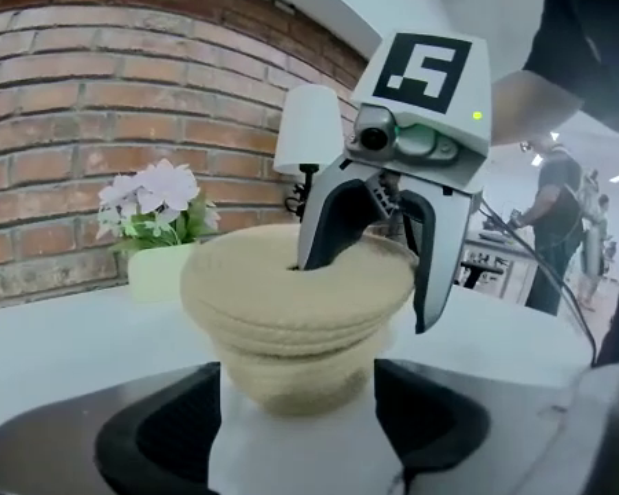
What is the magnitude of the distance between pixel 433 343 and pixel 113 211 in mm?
441

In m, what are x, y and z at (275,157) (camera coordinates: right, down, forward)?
(-0.067, -0.186, 0.406)

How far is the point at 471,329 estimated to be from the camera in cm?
22.6

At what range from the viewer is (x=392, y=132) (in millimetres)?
135

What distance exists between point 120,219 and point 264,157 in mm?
325

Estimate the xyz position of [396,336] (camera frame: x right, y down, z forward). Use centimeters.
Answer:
(10.2, 10.1, 21.9)

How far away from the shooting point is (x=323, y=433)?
0.331 ft

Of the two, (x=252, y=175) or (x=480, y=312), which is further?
(x=252, y=175)

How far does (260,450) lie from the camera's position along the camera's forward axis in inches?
3.44

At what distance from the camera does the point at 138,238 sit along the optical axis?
0.23 m

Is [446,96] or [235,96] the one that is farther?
[235,96]

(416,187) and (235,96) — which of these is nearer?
(416,187)

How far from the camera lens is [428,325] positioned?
0.419 feet

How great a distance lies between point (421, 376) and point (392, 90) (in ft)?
0.57

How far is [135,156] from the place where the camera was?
274 mm

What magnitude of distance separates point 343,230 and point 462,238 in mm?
97

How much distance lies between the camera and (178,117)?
0.31m
